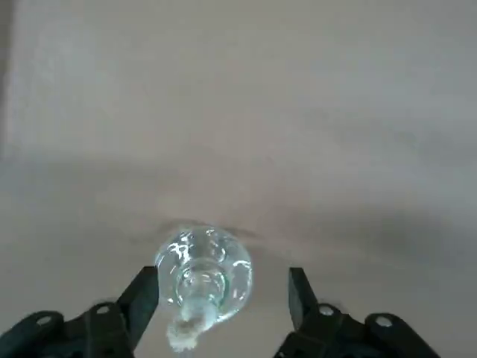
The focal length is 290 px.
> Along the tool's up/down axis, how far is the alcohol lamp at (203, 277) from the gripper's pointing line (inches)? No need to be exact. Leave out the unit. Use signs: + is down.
1
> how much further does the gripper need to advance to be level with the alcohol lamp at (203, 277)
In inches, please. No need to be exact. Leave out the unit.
2
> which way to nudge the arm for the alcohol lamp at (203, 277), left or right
left
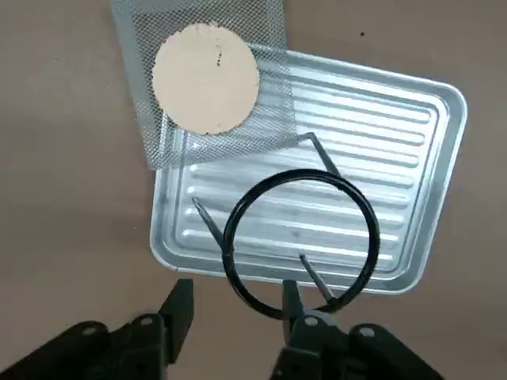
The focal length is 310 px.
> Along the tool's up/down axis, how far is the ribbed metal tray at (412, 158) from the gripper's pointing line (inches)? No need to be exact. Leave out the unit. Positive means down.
-3
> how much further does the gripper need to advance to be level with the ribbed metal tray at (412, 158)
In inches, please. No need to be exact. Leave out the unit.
5
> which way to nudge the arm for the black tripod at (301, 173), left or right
right
